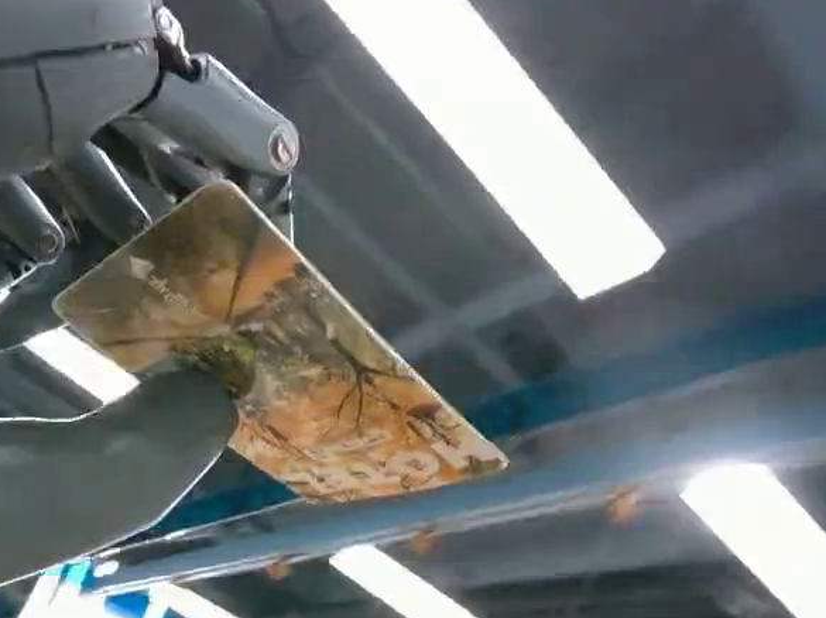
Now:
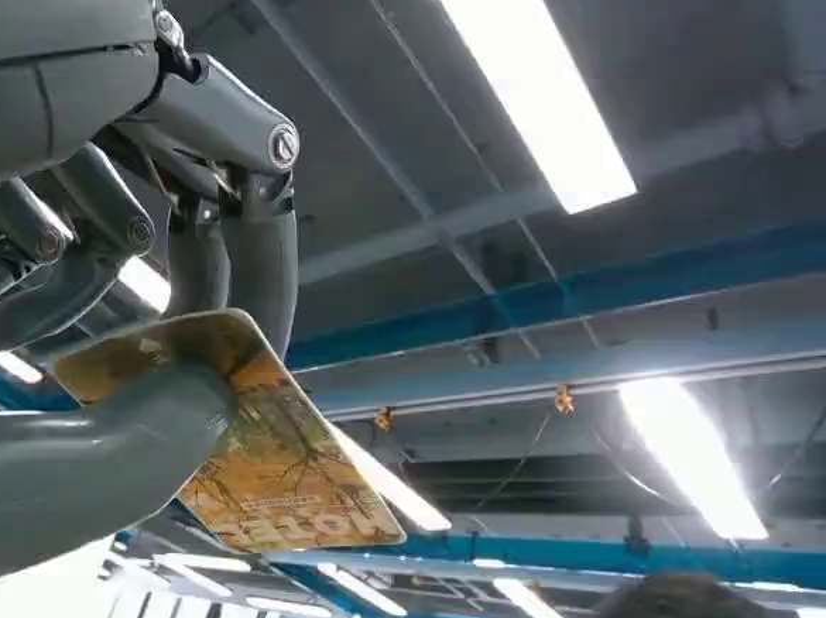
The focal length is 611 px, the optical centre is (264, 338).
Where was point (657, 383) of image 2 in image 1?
[735, 472]
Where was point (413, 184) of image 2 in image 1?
[417, 280]
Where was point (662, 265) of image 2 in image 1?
[709, 339]
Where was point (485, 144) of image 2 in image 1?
[486, 230]
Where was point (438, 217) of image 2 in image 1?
[450, 309]
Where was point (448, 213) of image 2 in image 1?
[461, 304]
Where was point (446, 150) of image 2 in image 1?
[447, 241]
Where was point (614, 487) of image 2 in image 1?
[708, 605]
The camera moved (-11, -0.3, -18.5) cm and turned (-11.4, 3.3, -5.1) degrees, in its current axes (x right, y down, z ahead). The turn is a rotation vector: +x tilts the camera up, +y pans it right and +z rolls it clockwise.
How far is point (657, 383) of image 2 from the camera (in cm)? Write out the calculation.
Match in image 1: (735, 472)
Lens distortion: small
Without the rotation = (735, 472) rotated by (11.4, -3.3, 5.1) degrees = (662, 382)
Parallax in x = 662 - 657 = 5 px, too small to triangulate
Depth by eye ≈ 224.3 cm
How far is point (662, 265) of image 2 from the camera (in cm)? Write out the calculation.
Match in image 1: (709, 339)
Lens distortion: small
Without the rotation = (709, 339) rotated by (11.4, -3.3, 5.1) degrees = (666, 256)
Parallax in y = 256 - 265 = -9 px, too small to triangulate
Depth by eye ≈ 218.0 cm
